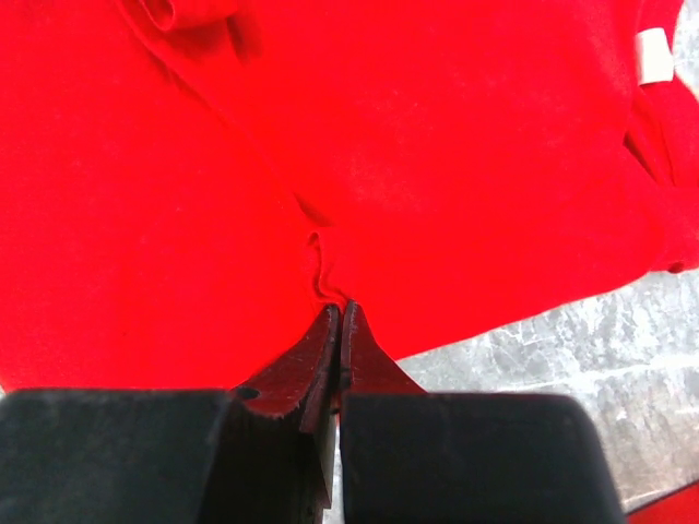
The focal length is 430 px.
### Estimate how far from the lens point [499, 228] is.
Point [499, 228] is at a depth of 9.1 inches.

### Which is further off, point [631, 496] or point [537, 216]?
Of point [631, 496] and point [537, 216], the one farther from the camera is point [631, 496].

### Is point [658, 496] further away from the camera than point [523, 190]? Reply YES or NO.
YES

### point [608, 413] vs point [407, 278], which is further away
Of point [608, 413] and point [407, 278], the one sitting further away is point [608, 413].

